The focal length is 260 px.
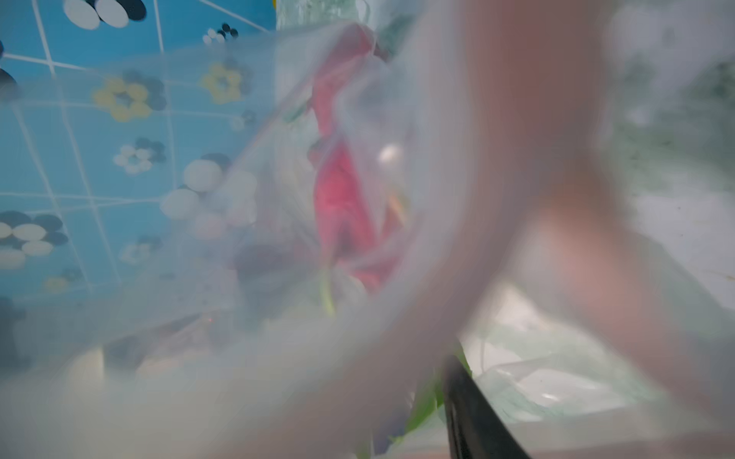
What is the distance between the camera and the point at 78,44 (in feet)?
1.30

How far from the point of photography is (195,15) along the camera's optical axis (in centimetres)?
43.8

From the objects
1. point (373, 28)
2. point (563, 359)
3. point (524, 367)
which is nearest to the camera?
point (563, 359)

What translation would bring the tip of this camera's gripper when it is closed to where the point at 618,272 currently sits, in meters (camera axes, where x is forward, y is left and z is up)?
(0.072, -0.153, 0.021)

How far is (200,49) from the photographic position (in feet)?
1.36

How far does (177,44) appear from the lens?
0.44 meters

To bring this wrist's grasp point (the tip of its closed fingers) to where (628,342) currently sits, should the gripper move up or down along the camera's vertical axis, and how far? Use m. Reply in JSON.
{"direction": "down", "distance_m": 0.022}

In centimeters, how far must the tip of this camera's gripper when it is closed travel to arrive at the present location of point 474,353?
19.0

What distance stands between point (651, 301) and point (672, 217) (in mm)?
49

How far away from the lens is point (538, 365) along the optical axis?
21.1cm

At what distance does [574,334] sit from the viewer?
189 mm

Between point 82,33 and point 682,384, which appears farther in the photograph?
point 82,33

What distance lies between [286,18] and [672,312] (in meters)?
0.56

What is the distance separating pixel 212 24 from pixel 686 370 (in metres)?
0.70

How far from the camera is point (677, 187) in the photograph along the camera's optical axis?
0.14m

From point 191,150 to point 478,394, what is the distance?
51.5cm

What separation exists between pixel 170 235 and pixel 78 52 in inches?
11.53

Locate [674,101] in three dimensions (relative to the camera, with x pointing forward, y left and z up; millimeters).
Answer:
(139, -159, 63)

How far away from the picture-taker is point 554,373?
0.20 meters

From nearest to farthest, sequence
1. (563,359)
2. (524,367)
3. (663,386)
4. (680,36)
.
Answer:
1. (680,36)
2. (663,386)
3. (563,359)
4. (524,367)

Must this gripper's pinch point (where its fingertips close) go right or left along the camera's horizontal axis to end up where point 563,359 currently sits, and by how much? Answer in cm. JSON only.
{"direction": "right", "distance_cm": 13.8}

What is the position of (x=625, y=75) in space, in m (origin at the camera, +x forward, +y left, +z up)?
(0.152, -0.144, 0.082)

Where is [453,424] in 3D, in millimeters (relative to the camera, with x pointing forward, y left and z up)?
(82, -23, -60)

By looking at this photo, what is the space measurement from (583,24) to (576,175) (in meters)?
0.09

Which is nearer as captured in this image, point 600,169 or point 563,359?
point 600,169

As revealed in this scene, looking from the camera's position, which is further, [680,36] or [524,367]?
[524,367]

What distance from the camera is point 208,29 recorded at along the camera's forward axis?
45.2cm
